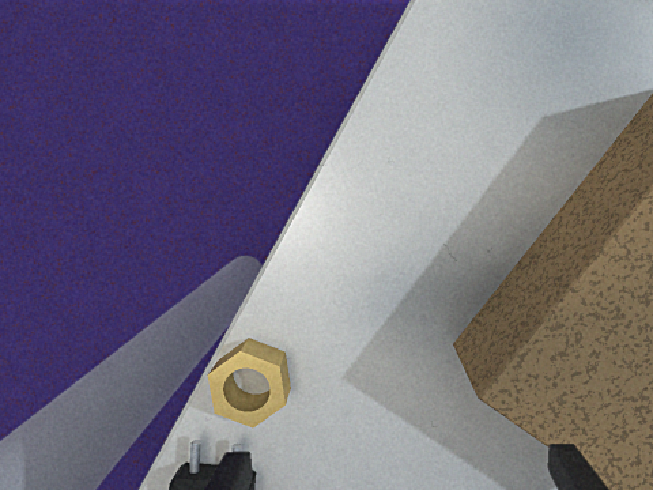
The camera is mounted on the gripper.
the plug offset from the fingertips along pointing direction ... 111 mm
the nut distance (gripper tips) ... 139 mm
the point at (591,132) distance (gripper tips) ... 174 mm
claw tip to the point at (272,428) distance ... 148 mm
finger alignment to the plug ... left 89 mm, down 81 mm
